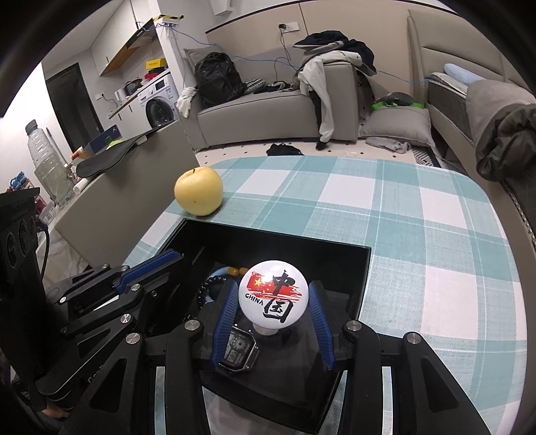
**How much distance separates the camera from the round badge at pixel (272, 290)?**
11.8 cm

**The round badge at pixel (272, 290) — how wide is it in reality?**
4.2 cm

